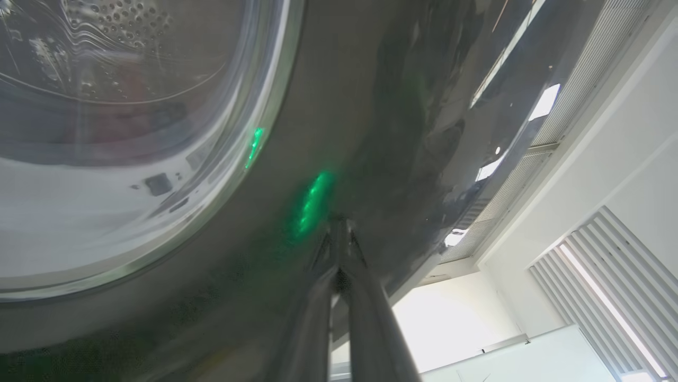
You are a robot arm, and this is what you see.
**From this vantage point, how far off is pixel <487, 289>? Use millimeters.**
2122

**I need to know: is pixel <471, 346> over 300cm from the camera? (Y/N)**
N

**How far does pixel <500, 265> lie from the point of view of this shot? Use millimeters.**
2099

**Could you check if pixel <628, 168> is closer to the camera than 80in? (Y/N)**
Y

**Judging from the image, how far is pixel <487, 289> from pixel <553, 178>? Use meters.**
1.040

